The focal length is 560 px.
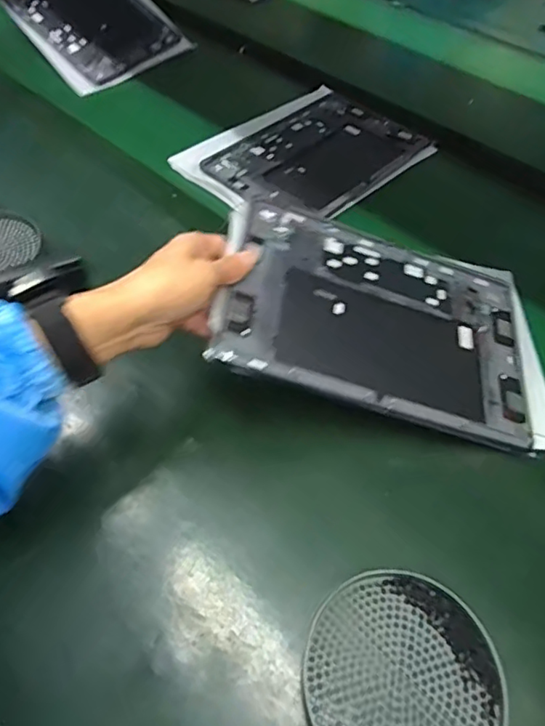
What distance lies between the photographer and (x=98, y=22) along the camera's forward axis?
79.7cm

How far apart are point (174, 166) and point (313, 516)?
425 millimetres

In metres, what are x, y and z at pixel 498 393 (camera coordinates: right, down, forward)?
(0.182, 0.023, 0.463)

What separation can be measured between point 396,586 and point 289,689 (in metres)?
0.089

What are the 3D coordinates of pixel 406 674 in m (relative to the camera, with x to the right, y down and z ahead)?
(0.079, 0.182, 0.362)

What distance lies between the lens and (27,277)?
1.199 ft

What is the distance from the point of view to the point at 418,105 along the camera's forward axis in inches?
64.01

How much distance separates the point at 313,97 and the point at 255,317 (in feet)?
1.579

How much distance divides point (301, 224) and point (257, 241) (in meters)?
0.051

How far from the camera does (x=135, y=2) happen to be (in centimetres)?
83.5

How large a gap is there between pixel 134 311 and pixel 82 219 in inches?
12.83

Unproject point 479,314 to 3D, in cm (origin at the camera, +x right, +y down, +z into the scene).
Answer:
(18.3, -4.5, 49.9)

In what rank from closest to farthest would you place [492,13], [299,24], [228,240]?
[228,240] < [492,13] < [299,24]

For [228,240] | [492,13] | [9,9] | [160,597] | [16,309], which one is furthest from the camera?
[492,13]

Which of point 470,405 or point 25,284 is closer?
point 25,284

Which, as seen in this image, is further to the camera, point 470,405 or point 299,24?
point 299,24

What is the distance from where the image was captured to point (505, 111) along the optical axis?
1.523m

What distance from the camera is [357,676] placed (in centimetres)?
36.1

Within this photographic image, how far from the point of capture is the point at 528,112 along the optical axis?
1.485 metres

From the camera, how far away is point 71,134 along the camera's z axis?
645mm

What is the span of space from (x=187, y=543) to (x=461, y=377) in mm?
247

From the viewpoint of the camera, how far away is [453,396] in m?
0.453

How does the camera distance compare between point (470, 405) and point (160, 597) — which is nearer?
point (160, 597)
